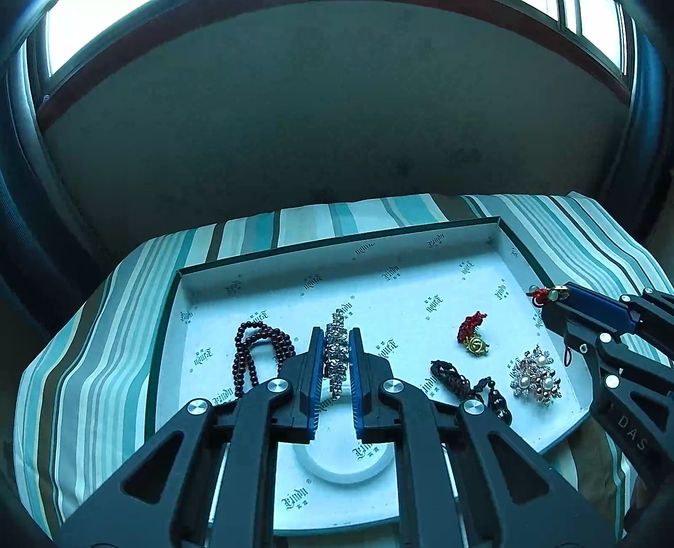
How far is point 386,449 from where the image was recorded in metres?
0.131

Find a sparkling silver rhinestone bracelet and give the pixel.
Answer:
(336, 353)

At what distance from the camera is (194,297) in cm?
22.1

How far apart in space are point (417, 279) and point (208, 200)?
514mm

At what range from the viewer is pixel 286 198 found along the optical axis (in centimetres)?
57.0

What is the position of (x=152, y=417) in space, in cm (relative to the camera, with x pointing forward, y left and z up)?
(12.3, 12.7, -9.9)

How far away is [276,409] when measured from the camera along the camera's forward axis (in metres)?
0.069

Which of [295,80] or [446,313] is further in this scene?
[295,80]

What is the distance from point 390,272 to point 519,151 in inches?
25.29

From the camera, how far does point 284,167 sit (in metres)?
0.512

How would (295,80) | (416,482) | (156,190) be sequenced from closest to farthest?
(416,482), (295,80), (156,190)

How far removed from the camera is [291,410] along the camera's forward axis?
69mm

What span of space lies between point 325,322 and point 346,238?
72 mm

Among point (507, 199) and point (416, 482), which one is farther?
point (507, 199)

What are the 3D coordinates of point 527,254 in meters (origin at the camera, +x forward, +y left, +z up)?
(0.192, -0.177, 0.017)

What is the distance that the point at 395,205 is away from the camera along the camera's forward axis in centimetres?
33.1

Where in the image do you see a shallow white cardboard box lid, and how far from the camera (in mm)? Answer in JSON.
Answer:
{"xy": [421, 249], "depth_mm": 234}

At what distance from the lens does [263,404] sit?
0.066m

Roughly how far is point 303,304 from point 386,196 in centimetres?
47.0

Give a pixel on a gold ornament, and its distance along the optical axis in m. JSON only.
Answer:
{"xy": [474, 333], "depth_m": 0.175}
